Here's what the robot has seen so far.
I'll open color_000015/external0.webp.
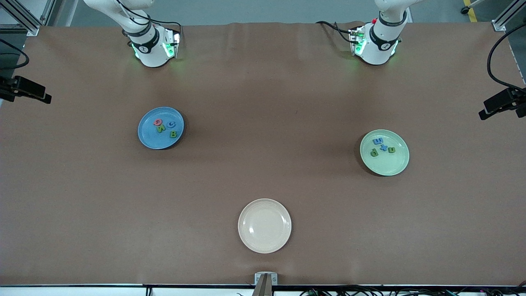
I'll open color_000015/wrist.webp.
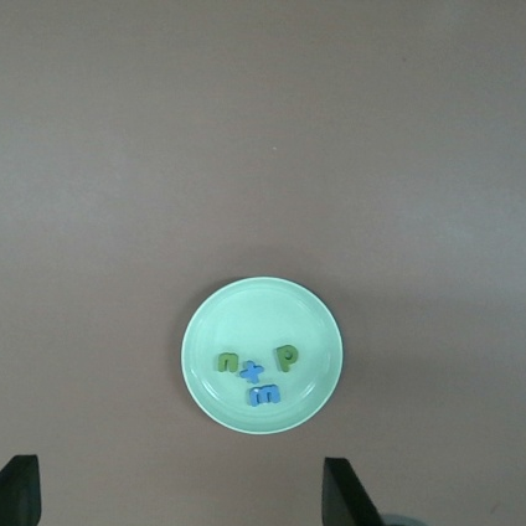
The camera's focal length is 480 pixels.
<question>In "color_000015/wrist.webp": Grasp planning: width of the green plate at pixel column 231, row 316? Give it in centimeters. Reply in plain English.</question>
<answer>Just about 20 cm.</answer>
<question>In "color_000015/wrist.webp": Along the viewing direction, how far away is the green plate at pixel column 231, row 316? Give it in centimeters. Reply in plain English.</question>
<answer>Its depth is about 61 cm.</answer>
